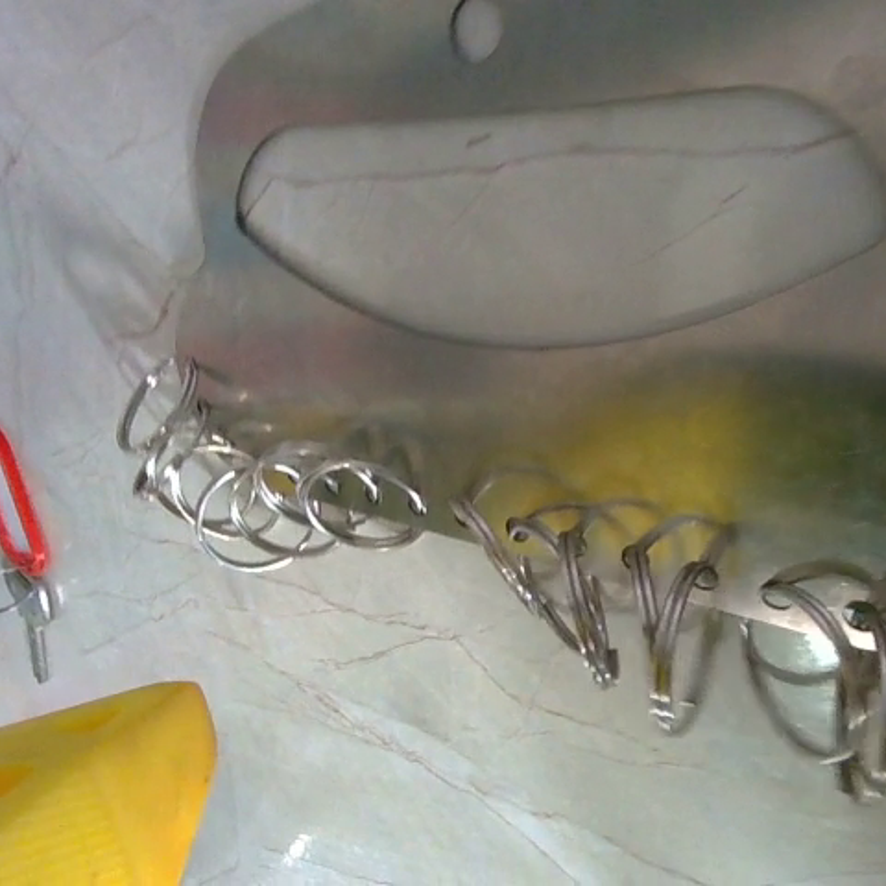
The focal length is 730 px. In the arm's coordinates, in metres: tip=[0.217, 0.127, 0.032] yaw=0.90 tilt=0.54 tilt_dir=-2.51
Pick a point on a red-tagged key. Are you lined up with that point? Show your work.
Red-tagged key: at (26, 619)
Spot straight below the gripper: (628, 625)
Gap right in the image ≈ -0.218 m
Gap up in the image ≈ -0.066 m
Image right, in the arm's axes = (cos(yaw), sin(yaw)) = (cos(0.90), sin(0.90)) = (0.622, 0.783)
Image up, in the arm's axes = (-sin(yaw), cos(yaw)) = (-0.783, 0.622)
Move = gap right * image right + gap up * image up = -0.218 * (0.622, 0.783) + (-0.066) * (-0.783, 0.622) = (-0.084, -0.212) m
Goal = tip + move = (0.217, 0.127) + (-0.084, -0.212) = (0.133, -0.085) m
Length of the move = sqrt((-0.084)^2 + (-0.212)^2) = 0.228 m
Lined up (within 0.02 m)? 0.228 >= 0.02, so no
